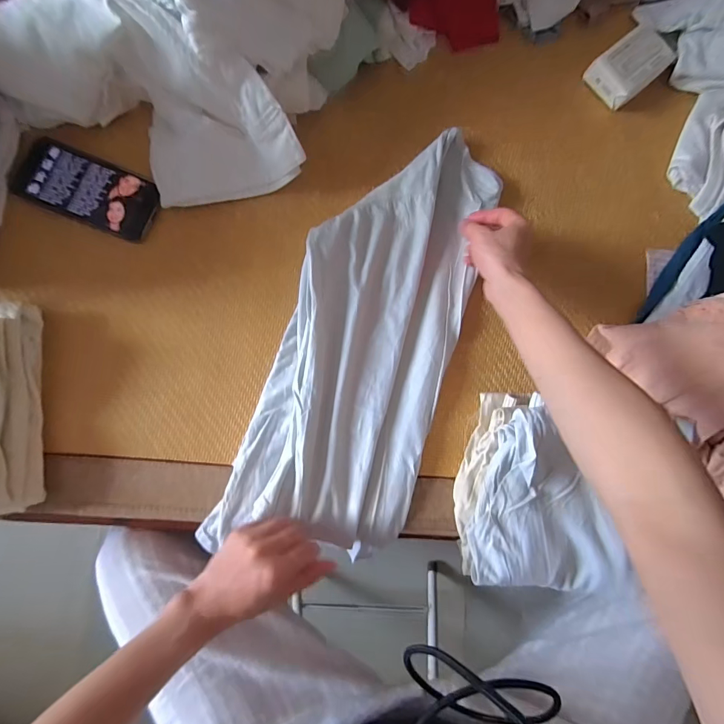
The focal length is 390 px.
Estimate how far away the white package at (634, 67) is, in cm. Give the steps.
Edge pixels: (595, 94), (662, 37)
Actual size across the line of sight: about 11.4 cm
Apparent size = sqrt((662 - 595)^2 + (94 - 37)^2) = 88 px
Distance = focal length * actual size / apparent size = 390 * 11.4 / 88 = 50.5 cm
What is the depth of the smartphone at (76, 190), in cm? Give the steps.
Edge pixels: (22, 162), (155, 218)
Actual size across the line of sight: about 15.7 cm
Apparent size = sqrt((155 - 22)^2 + (218 - 162)^2) = 144 px
Distance = focal length * actual size / apparent size = 390 * 15.7 / 144 = 42.5 cm
